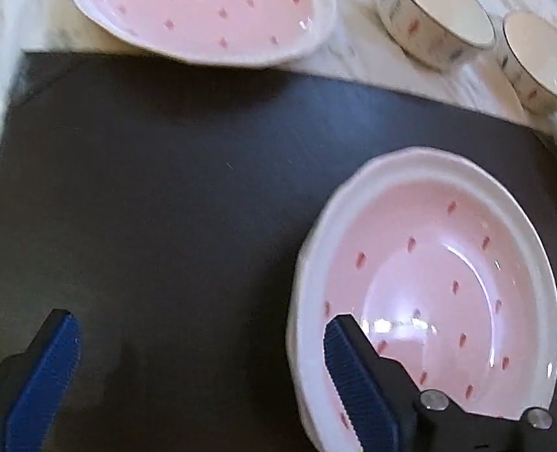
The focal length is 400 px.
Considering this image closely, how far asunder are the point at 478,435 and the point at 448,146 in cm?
25.7

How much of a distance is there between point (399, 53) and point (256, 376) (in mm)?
276

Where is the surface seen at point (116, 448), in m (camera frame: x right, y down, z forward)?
(-0.072, 0.108, 0.159)

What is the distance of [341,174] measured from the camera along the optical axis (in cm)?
24.6

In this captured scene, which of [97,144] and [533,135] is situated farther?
[533,135]

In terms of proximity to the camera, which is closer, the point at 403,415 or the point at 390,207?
the point at 403,415

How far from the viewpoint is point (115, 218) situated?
0.637 ft

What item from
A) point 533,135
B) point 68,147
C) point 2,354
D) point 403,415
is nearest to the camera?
point 403,415

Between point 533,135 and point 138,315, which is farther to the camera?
point 533,135

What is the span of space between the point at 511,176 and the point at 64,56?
359mm

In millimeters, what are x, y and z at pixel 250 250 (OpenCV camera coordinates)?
(-15, 13, 212)

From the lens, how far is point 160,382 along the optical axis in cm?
17.6

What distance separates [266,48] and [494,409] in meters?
0.281

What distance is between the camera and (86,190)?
0.194 meters

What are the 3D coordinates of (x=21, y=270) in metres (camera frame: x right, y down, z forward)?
(-0.127, 0.024, 0.170)

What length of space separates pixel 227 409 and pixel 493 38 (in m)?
0.355

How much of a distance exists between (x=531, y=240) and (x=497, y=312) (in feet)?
0.165

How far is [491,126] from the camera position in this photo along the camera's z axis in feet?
1.049

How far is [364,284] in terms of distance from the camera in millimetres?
203

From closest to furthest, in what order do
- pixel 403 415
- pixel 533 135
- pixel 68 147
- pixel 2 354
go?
pixel 403 415
pixel 2 354
pixel 68 147
pixel 533 135

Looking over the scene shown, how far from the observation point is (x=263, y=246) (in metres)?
0.214

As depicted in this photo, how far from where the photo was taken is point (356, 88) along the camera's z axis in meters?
0.278

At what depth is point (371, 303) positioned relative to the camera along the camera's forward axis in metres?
0.203
